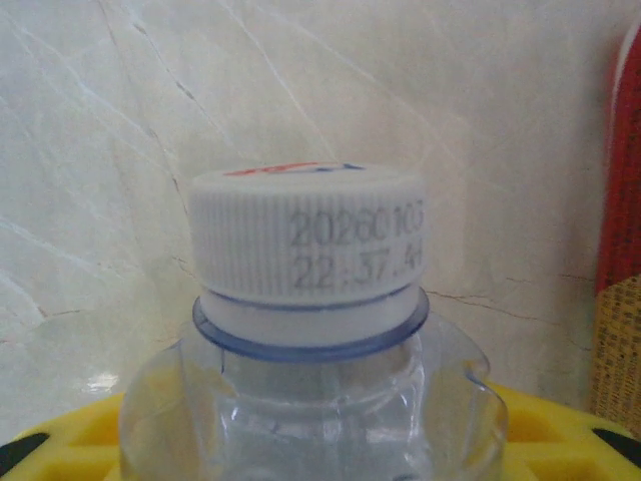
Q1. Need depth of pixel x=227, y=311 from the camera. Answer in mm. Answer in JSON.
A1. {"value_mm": 98}

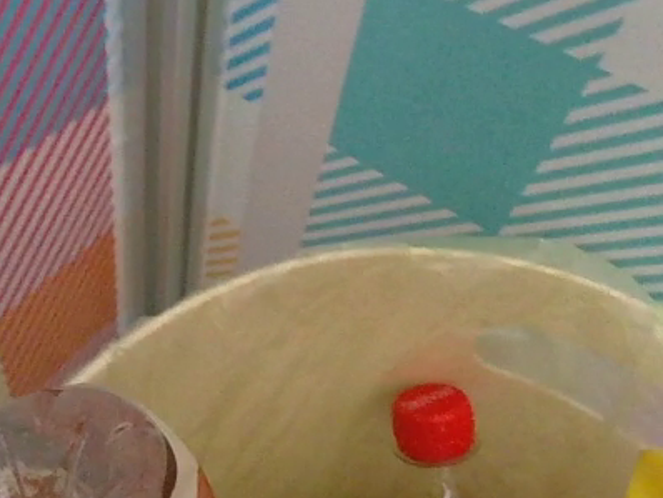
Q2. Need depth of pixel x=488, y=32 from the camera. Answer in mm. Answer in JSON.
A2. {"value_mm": 236}

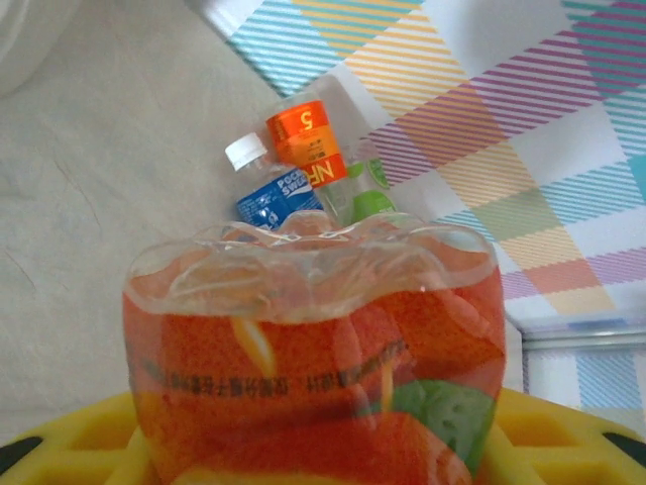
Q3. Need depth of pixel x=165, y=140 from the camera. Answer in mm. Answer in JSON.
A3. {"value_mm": 318}

